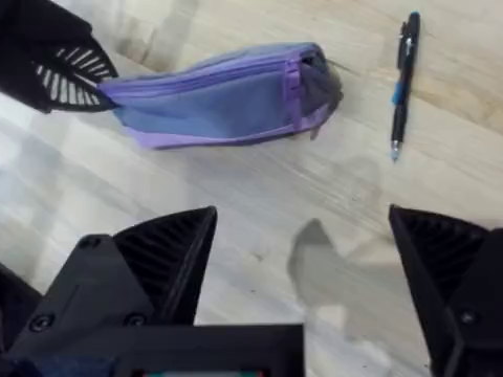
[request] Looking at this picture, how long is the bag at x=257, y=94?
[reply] About 21.4cm.
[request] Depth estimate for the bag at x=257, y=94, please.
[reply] About 32.5cm.
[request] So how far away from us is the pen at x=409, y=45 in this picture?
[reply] About 36.7cm.
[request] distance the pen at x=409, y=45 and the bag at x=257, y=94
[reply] About 15.8cm.
